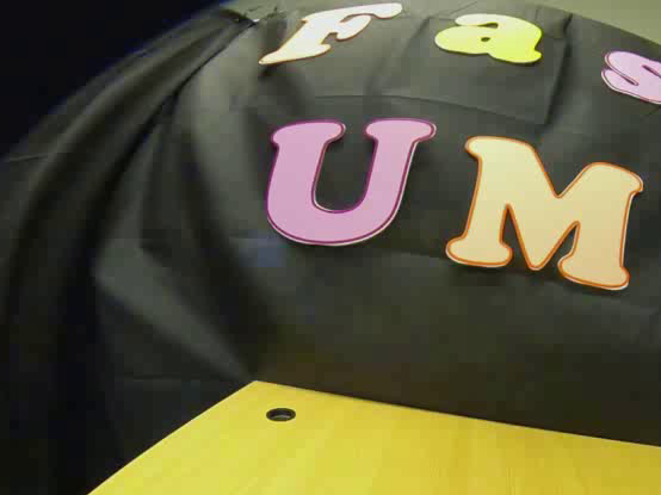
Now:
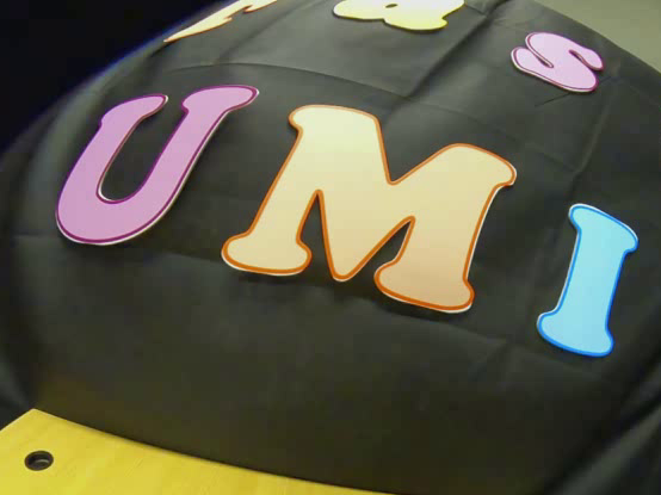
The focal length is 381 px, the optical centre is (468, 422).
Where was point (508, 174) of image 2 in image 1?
[637, 183]
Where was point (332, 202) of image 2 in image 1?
[518, 212]
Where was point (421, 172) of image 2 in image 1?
[576, 187]
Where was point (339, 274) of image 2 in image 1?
[533, 265]
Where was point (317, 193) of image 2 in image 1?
[507, 206]
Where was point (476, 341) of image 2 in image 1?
[634, 311]
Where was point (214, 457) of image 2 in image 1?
[435, 406]
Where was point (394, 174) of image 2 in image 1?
[557, 189]
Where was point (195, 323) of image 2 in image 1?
[422, 304]
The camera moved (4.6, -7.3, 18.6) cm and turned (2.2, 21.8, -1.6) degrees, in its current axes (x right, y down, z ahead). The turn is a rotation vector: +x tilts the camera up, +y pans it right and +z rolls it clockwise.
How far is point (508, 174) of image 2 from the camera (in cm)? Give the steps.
Match in image 1: (637, 183)
Lens distortion: too large to triangulate
Estimated depth ≈ 45.5 cm
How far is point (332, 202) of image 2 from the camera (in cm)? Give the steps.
Match in image 1: (518, 212)
Lens distortion: too large to triangulate
Estimated depth ≈ 39.1 cm
